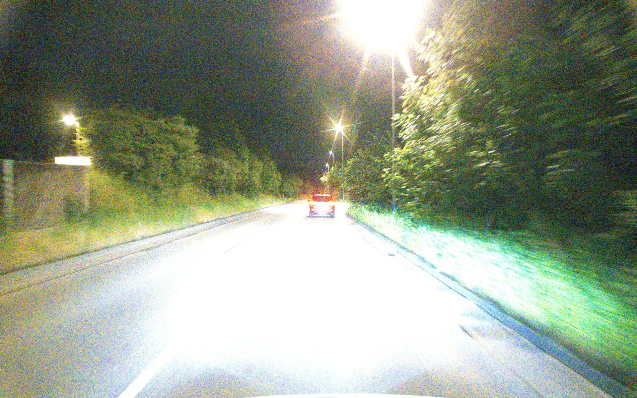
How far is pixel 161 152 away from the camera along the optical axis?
76.0 ft

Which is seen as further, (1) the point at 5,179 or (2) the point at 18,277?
(1) the point at 5,179

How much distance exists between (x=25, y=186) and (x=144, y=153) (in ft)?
37.5

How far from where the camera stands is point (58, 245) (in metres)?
11.8

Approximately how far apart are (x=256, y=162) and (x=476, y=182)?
49473 millimetres

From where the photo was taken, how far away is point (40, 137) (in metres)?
46.8

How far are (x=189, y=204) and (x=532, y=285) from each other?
67.9 feet

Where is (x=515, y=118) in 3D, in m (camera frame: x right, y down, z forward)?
(2.82, -1.08, 7.89)

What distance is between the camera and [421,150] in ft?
35.7

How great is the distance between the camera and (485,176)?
35.4ft

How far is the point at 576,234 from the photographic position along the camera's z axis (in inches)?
321

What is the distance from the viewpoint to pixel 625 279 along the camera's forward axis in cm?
501

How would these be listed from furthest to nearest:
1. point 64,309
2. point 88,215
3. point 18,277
point 88,215 → point 18,277 → point 64,309

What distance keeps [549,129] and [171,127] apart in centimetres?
1894

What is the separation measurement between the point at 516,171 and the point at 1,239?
9846 mm

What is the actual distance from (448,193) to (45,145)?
44961 mm

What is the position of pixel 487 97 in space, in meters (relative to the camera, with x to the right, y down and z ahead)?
(3.09, -1.77, 10.10)

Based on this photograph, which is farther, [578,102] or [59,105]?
[59,105]

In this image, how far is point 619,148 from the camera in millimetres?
7446

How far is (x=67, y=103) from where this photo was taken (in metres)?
50.5

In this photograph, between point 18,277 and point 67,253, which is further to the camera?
point 67,253

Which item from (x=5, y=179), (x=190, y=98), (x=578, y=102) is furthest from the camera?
(x=190, y=98)

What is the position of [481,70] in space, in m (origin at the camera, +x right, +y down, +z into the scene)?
(3.12, -2.36, 10.55)
